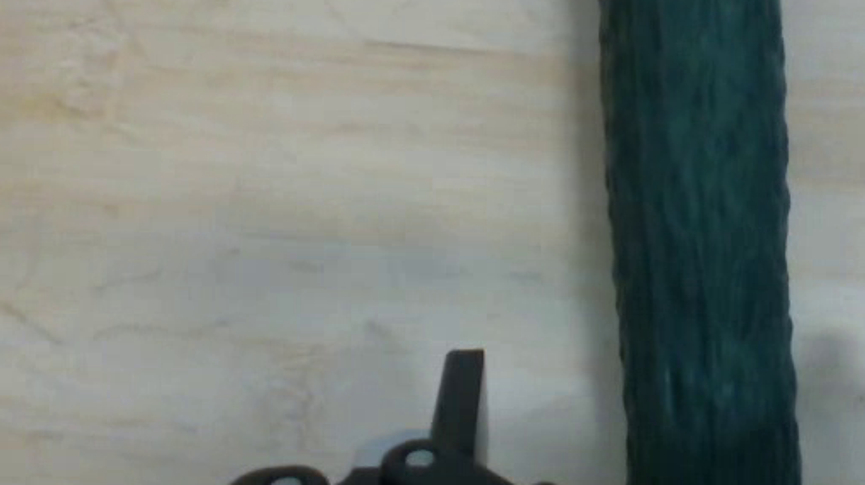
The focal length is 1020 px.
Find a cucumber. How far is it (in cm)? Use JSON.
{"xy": [701, 190], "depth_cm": 20.6}
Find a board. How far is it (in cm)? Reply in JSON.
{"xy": [253, 107], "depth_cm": 24.2}
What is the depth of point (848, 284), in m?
0.234
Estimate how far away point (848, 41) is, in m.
0.243
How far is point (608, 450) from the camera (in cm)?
22.9
